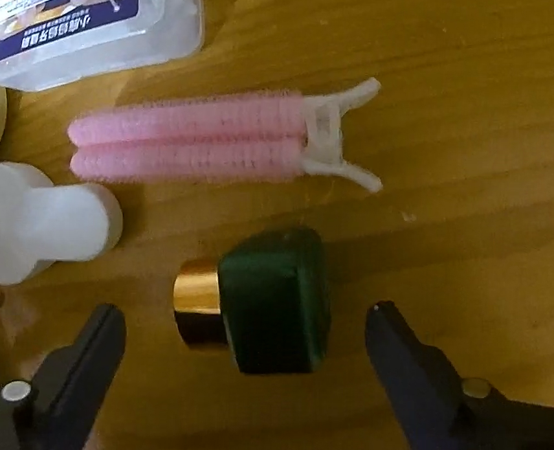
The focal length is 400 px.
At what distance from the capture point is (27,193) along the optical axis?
0.137m

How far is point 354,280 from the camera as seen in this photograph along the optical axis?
0.452 ft

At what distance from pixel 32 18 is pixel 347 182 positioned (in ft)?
0.415

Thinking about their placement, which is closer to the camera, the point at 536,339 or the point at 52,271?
the point at 536,339

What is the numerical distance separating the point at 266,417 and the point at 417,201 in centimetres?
10.5

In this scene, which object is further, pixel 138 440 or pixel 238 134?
pixel 138 440

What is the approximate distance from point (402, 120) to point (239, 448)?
5.94 inches

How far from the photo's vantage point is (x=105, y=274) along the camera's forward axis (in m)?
0.157

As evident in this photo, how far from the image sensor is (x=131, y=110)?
0.396 ft

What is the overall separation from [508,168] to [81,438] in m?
0.149

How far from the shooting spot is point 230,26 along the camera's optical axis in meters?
0.130

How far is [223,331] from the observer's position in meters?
0.114

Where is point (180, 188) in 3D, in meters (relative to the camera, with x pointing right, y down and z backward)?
(-0.036, -0.013, -0.144)

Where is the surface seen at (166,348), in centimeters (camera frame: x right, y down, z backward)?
(-4.6, 5.2, -15.8)

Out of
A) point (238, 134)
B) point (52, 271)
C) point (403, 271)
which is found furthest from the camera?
point (52, 271)

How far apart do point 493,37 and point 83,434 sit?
0.557ft

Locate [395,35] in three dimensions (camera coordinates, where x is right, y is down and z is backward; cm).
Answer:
(4.1, -6.3, -12.0)

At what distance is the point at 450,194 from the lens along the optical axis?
0.126 metres

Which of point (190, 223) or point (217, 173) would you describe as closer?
point (217, 173)

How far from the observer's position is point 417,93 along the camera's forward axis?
0.123 meters

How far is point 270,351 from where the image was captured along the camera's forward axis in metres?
0.108

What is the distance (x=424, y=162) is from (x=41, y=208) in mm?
143

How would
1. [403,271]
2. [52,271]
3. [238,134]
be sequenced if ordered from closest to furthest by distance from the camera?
[238,134] < [403,271] < [52,271]
